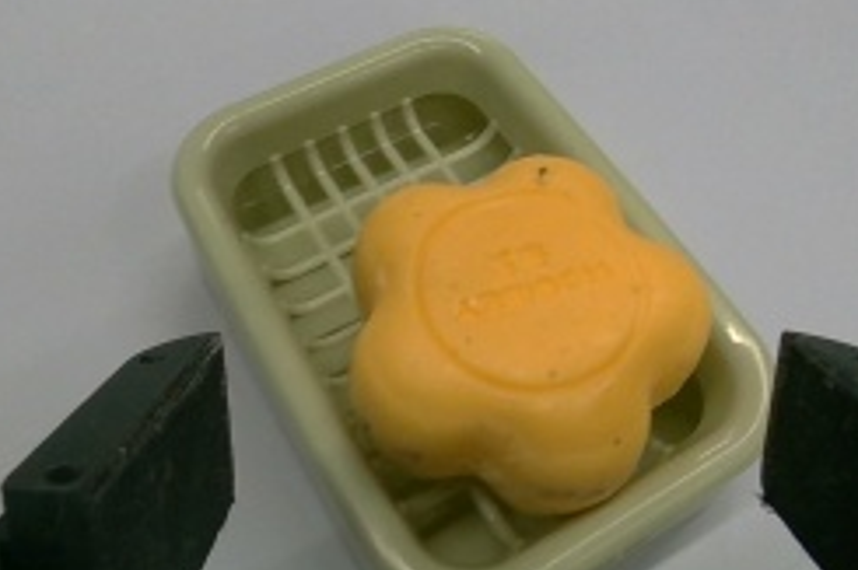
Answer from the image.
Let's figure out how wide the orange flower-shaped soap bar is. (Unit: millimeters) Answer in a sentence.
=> The orange flower-shaped soap bar measures 62 millimeters across.
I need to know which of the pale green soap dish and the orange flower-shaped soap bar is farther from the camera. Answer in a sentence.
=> In terms of distance to the camera, between the pale green soap dish and the orange flower-shaped soap bar the larger belongs to the pale green soap dish.
